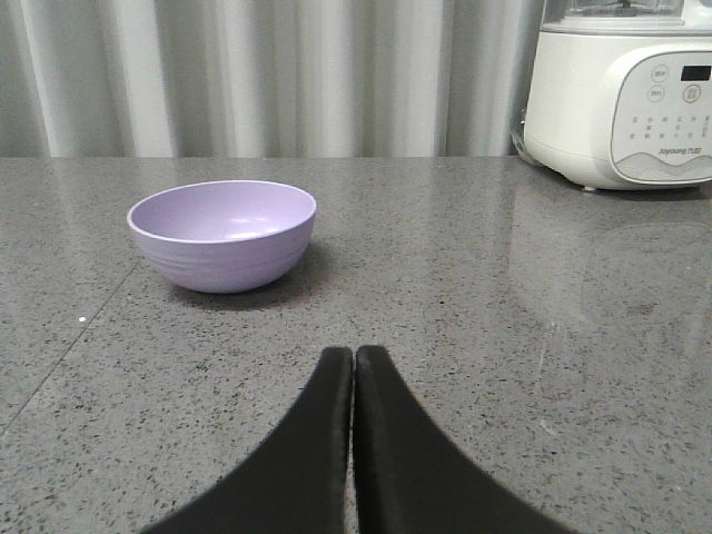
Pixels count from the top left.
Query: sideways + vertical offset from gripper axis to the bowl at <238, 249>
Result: left 0.072 m and down 0.054 m
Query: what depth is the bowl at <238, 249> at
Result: approximately 0.350 m
